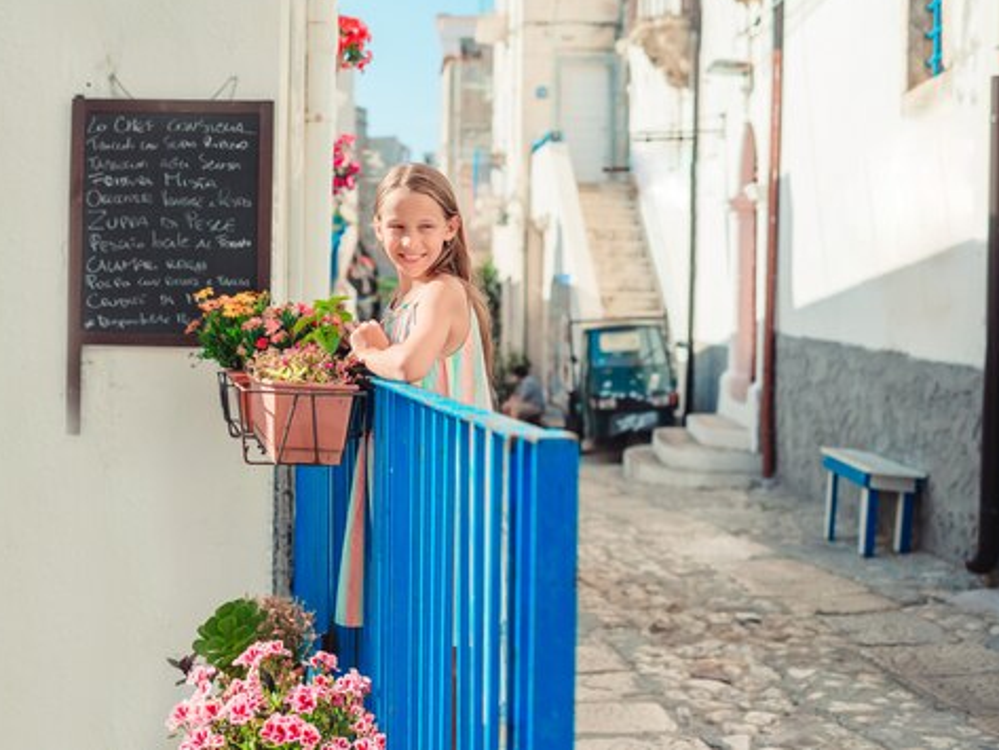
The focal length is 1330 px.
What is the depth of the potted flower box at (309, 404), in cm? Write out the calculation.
Opposite edges: (304, 344), (304, 465)
Actual span ~ 28.5 cm
Span in the image = 465 - 344 = 121 px
Depth = focal length * actual span / span in the image = 1330 * 28.5 / 121 = 313.3 cm
